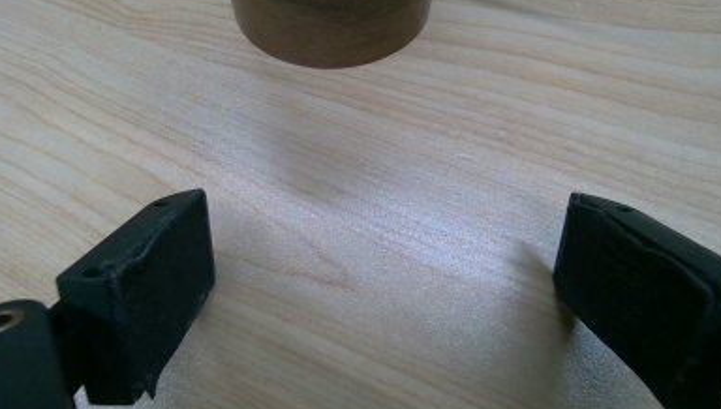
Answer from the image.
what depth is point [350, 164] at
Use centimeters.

11.4 cm

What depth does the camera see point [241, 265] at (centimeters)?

10.1 cm

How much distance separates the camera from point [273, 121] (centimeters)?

12.0 cm

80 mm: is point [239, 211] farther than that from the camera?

yes

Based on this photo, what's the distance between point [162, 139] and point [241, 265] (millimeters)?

46 mm

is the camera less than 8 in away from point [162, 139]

yes

